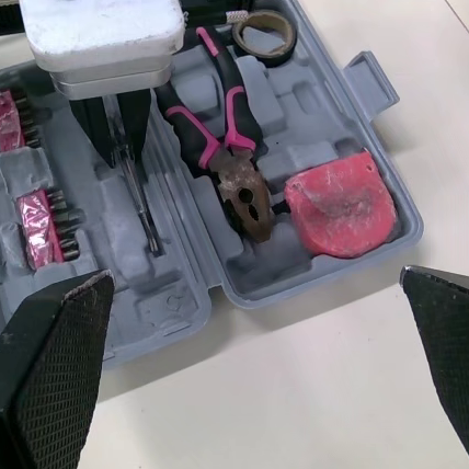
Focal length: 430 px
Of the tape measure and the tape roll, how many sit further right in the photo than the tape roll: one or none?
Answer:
one
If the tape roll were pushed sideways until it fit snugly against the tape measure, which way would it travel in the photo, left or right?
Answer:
right
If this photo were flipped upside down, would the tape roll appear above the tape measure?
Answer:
no
